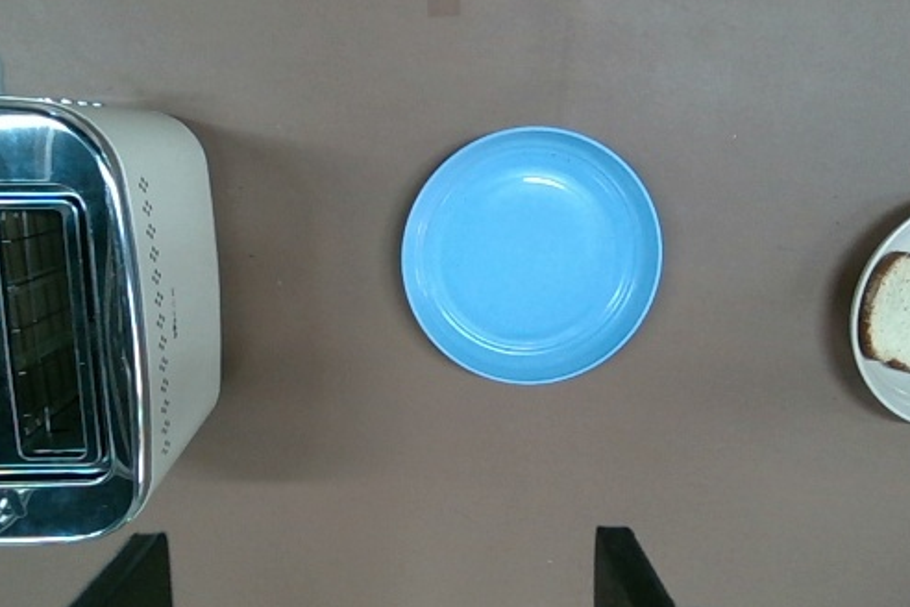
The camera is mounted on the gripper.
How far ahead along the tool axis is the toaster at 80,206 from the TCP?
The toaster at 80,206 is 211 mm ahead.

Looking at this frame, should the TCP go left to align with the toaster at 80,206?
Yes

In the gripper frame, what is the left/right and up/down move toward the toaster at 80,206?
You'd move 172 mm left and 79 mm up.

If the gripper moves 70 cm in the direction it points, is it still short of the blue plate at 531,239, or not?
No

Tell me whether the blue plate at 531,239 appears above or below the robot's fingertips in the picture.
The blue plate at 531,239 appears above the robot's fingertips in the picture.

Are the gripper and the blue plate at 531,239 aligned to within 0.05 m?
No

